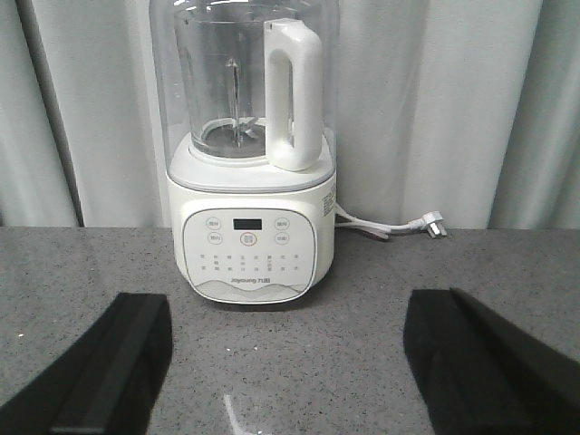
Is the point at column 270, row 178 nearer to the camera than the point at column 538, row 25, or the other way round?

The point at column 270, row 178.

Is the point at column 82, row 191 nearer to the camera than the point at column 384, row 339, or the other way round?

The point at column 384, row 339.

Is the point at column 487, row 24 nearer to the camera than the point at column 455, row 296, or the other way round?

The point at column 455, row 296.

